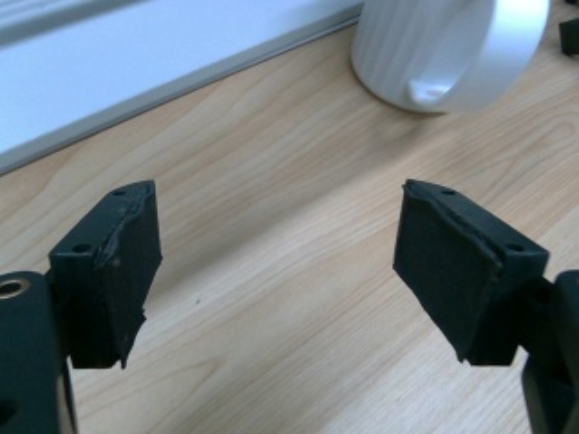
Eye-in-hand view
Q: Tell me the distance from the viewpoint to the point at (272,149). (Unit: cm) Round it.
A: Approx. 21 centimeters.
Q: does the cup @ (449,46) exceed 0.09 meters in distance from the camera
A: Yes.
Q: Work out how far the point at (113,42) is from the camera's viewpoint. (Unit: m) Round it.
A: Approx. 0.21 meters.
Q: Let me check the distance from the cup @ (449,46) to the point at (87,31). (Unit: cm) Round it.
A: Approx. 19 centimeters.
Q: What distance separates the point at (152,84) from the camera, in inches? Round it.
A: Approx. 8 inches.
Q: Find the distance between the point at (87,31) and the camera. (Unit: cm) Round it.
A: Approx. 22 centimeters.
